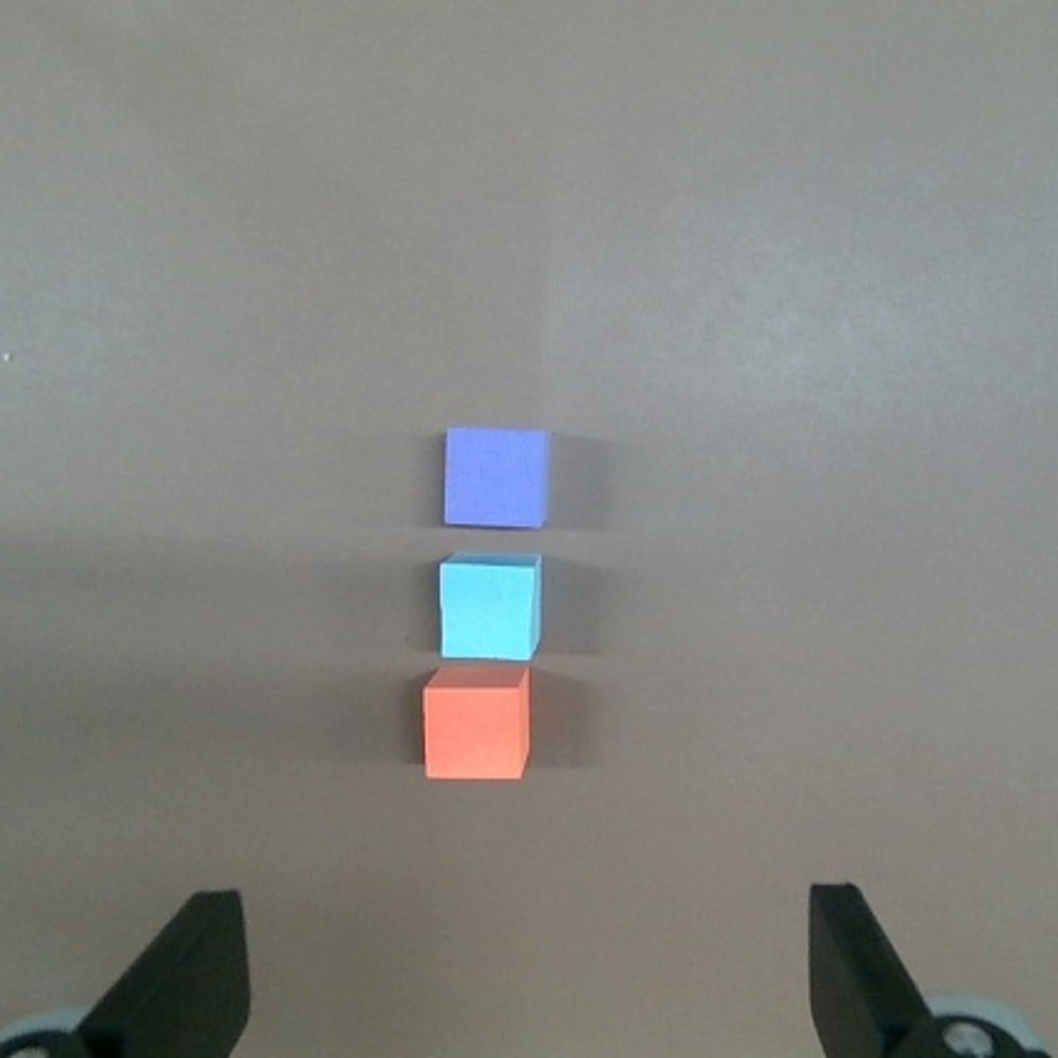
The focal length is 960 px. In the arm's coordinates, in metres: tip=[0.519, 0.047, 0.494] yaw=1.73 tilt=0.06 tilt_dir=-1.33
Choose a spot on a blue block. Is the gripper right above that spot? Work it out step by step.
Blue block: at (490, 594)
Where the gripper would land: (612, 553)
Gap right in the image ≈ -0.076 m
Gap up in the image ≈ -0.018 m
Image right, in the arm's axes = (cos(yaw), sin(yaw)) = (cos(1.73), sin(1.73)) = (-0.159, 0.987)
Image up, in the arm's axes = (-sin(yaw), cos(yaw)) = (-0.987, -0.159)
Move = gap right × image right + gap up × image up = -0.076 × (-0.159, 0.987) + (-0.018) × (-0.987, -0.159) = (0.030, -0.072) m
Target = tip + move = (0.519, 0.047) + (0.030, -0.072) = (0.549, -0.025) m
Distance to move = √(0.030² + (-0.072)²) = 0.078 m
Lined up (within 0.02 m)? 0.078 ≥ 0.02, so no
